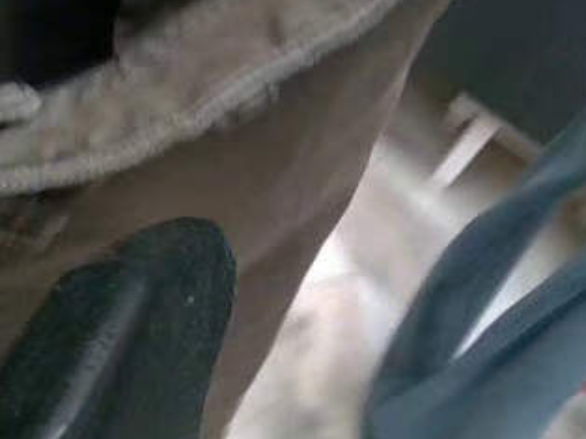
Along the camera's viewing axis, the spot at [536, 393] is 606 millimetres out.
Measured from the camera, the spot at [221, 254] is 97 millimetres away.
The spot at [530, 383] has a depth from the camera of 606 millimetres.
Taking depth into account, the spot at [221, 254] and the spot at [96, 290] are 26 millimetres apart.
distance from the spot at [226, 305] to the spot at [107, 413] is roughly 40 millimetres
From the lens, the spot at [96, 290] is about 73 millimetres away.
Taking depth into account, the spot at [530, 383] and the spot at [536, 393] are 10 millimetres apart.
